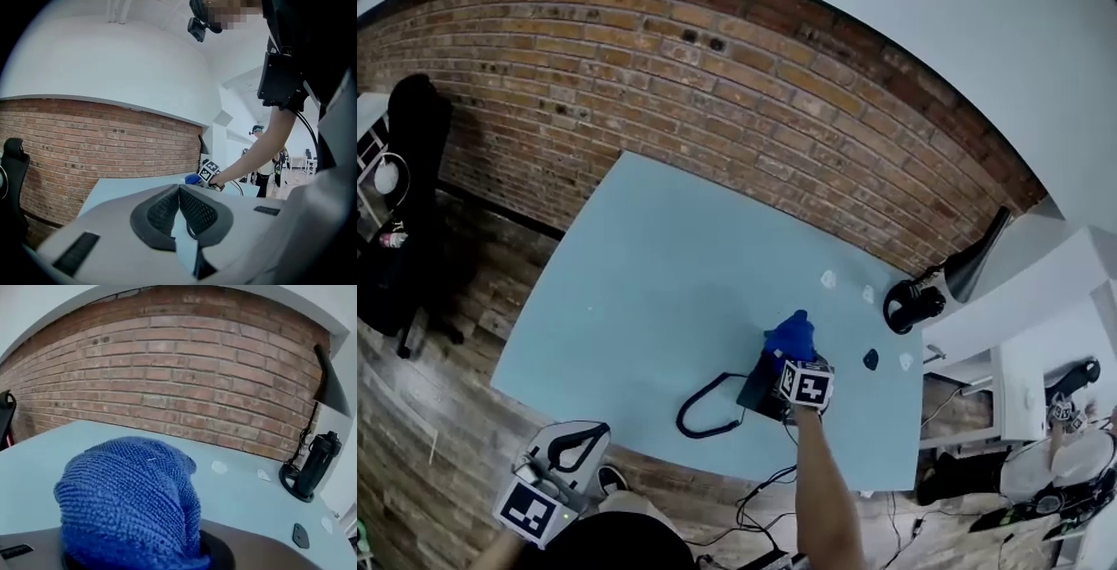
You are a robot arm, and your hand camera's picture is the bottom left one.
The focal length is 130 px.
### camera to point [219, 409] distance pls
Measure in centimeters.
~52.6 centimeters

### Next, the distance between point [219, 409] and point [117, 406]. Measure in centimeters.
~46.5 centimeters

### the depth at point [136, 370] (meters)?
~0.524 meters

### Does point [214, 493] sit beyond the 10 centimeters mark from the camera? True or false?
True

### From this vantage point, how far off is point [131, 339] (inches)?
~19.2 inches

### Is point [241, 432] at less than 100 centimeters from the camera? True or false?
True

